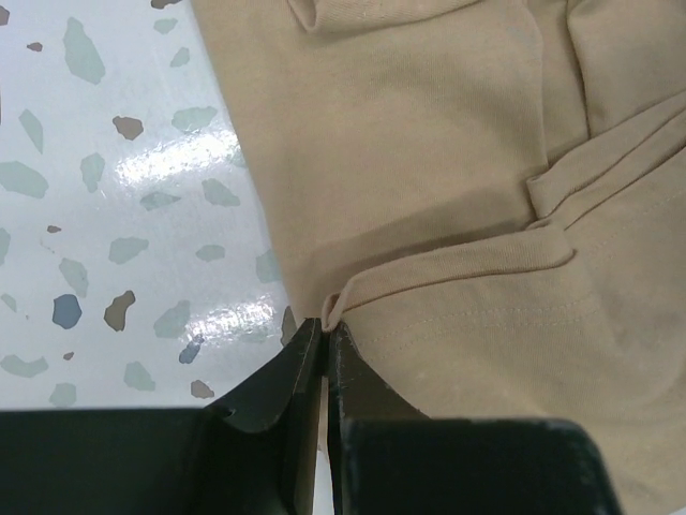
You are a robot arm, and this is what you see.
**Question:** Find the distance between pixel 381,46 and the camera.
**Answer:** 148 millimeters

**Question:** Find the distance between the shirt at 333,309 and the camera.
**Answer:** 164 millimeters

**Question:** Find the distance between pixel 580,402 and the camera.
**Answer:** 169 millimeters

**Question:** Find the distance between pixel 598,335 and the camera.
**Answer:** 160 millimeters

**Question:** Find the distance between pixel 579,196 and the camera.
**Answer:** 161 millimeters

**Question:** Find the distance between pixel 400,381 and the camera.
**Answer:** 168 millimeters

